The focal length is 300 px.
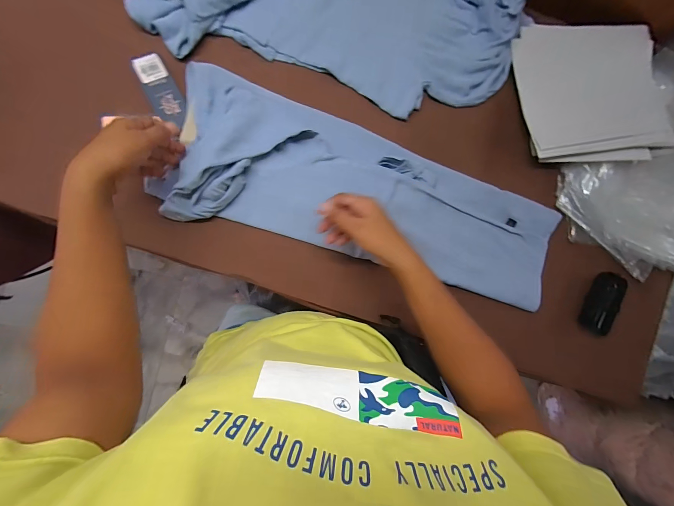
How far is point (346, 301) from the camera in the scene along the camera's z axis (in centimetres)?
48.0

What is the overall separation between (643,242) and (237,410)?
28.22 inches

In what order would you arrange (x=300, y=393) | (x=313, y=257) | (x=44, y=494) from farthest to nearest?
(x=313, y=257), (x=300, y=393), (x=44, y=494)

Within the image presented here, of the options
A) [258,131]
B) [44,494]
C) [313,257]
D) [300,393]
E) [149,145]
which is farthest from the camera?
[313,257]

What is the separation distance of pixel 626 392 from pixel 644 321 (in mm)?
138

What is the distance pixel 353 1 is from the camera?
0.487 meters

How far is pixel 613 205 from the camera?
0.528 meters

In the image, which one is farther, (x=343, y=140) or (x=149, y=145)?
(x=343, y=140)

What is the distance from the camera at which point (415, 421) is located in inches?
8.63

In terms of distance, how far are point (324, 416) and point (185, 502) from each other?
89 millimetres

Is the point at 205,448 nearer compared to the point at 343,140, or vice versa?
the point at 205,448

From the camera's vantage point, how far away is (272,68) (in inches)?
18.39

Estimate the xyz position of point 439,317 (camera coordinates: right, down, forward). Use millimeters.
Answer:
(120, 75, 346)

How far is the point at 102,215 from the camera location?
0.314 m

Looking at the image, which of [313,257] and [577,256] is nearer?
[313,257]

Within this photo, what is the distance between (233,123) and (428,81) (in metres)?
0.324

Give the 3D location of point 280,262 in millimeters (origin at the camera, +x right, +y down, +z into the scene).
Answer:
(-92, 15, 488)

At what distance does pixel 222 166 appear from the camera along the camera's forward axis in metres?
0.410

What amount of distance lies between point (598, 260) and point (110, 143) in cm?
76.4

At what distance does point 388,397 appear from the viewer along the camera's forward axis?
0.230m

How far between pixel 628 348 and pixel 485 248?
340 millimetres

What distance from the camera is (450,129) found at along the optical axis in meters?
0.566

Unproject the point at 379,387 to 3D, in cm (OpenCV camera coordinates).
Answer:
(3.4, 10.6, 23.4)
